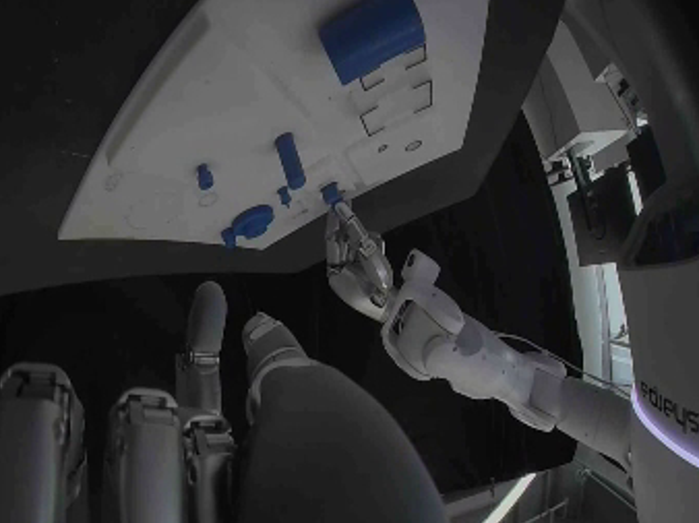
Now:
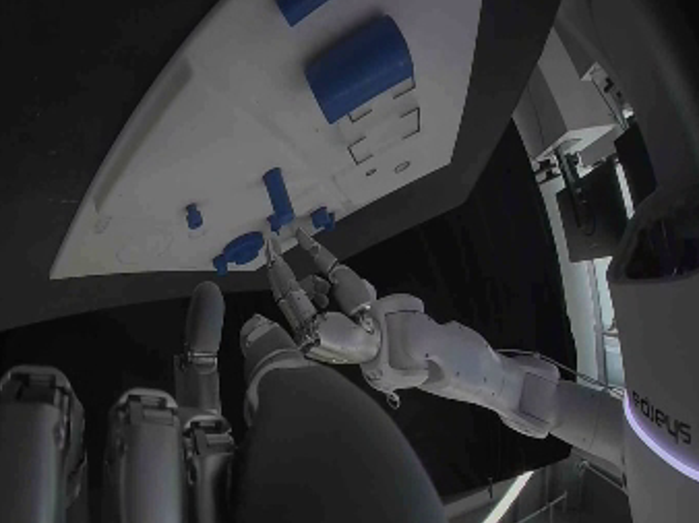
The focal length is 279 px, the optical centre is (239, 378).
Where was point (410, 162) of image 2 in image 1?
[421, 141]
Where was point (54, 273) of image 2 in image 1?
[63, 234]
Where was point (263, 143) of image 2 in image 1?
[277, 105]
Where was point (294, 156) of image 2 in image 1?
[307, 122]
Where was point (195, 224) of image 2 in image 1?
[206, 184]
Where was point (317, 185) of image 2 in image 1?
[329, 157]
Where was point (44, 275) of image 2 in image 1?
[53, 235]
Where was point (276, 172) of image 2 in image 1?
[288, 137]
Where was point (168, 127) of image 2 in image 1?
[184, 78]
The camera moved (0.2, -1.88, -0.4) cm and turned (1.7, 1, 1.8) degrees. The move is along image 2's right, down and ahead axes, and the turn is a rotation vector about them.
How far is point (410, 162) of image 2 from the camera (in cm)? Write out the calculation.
Match in image 1: (421, 141)
Lens distortion: too large to triangulate
Depth by eye ≈ 26.5 cm
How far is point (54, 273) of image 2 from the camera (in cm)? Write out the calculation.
Match in image 1: (63, 234)
Lens distortion: too large to triangulate
Depth by eye ≈ 22.8 cm
